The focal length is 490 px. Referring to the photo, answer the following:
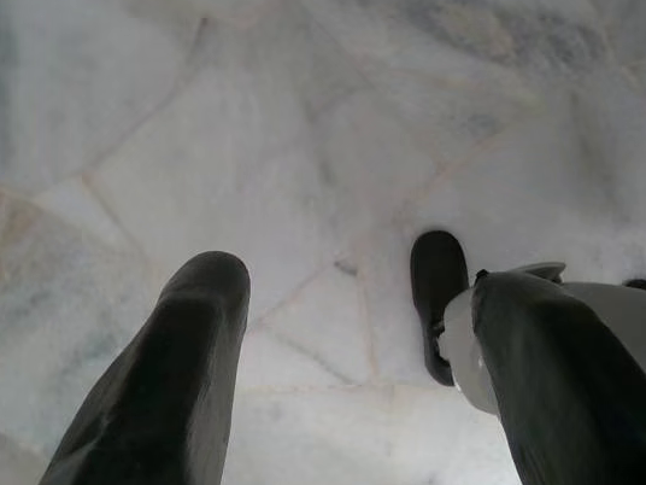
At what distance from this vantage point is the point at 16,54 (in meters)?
0.681

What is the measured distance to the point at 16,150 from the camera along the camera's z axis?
0.692m

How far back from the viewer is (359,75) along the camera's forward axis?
639mm

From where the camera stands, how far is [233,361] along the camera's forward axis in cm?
8.3

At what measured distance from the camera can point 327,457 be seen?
0.670 metres

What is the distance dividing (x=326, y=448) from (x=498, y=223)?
0.377 meters

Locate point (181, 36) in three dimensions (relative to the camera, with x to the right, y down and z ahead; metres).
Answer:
(-0.192, -0.279, 0.654)

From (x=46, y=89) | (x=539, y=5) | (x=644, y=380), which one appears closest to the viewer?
(x=644, y=380)

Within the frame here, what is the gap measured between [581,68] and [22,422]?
0.909 metres

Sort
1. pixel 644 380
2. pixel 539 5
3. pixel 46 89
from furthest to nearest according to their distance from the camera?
pixel 46 89
pixel 539 5
pixel 644 380

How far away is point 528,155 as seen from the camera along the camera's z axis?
62.9 centimetres

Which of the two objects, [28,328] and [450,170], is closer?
[450,170]

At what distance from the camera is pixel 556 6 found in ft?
2.016

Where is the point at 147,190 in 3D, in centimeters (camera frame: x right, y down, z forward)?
(-24.3, -7.3, 67.5)

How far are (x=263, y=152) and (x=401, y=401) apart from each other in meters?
0.379

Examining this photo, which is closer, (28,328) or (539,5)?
(539,5)

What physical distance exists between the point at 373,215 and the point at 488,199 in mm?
150

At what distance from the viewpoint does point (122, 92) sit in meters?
0.670

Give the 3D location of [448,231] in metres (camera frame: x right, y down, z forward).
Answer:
(0.164, -0.016, 0.642)

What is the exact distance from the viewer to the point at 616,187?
0.624 m

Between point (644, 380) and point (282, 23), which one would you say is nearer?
point (644, 380)

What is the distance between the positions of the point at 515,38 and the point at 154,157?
0.502 meters

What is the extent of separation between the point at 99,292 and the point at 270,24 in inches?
17.26
